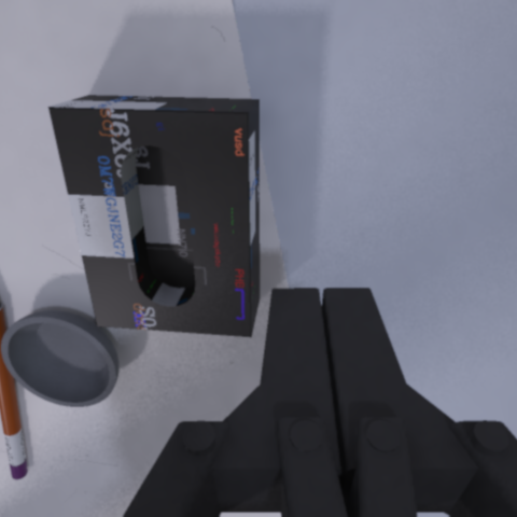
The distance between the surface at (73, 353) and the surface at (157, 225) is 9.1 centimeters.
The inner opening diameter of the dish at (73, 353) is 4.6 centimeters.
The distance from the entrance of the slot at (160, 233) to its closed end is 1.2 centimeters.
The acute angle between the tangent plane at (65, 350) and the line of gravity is 90°.
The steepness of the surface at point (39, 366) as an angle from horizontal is 54°.
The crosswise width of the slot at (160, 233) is 2.1 centimeters.
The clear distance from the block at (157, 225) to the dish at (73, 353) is 1.6 centimeters.
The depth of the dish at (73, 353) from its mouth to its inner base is 1.2 centimeters.
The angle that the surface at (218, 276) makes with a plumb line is 90°.
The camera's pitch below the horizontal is 61°.
